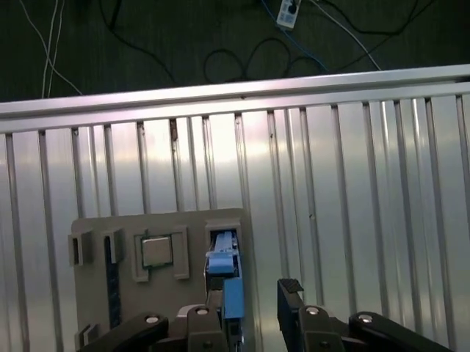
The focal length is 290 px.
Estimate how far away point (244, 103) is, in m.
0.356
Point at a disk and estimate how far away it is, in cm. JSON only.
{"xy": [233, 293], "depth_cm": 19.2}
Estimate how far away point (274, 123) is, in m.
0.365
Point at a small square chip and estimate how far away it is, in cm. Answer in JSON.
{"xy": [157, 253], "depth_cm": 33.3}
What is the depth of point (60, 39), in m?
1.194
